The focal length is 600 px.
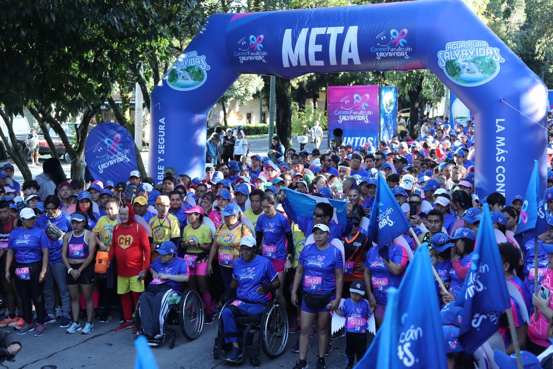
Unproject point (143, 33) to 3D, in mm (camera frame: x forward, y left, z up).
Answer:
(11734, 2606, 2946)

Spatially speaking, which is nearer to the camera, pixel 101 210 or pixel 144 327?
pixel 144 327

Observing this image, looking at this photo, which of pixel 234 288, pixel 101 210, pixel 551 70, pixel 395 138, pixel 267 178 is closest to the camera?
pixel 234 288

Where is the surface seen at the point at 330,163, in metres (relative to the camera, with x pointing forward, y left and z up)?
(12.83, -1.15, 0.45)

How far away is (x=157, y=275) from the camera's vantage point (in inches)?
301

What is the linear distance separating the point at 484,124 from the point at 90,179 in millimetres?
8551

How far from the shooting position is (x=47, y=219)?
336 inches

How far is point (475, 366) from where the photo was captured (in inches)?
169

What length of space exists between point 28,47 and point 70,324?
16.2ft

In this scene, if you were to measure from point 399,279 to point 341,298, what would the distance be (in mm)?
718

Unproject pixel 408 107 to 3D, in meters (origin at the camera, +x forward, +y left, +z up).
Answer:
(55.47, -12.24, 7.08)

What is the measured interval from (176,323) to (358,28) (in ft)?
20.1

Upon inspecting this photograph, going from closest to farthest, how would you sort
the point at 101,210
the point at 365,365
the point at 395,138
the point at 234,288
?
the point at 365,365 → the point at 234,288 → the point at 101,210 → the point at 395,138

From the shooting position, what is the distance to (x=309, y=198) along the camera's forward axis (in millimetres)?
7852

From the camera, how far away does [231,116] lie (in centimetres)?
5909

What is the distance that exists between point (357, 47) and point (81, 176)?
763 cm

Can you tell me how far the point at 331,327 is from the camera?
263 inches

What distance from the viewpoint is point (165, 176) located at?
11.4 metres

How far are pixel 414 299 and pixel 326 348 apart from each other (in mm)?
3813

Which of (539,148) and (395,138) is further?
(395,138)

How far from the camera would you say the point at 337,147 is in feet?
58.2

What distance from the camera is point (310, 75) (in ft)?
142

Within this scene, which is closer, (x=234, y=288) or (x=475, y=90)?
(x=234, y=288)
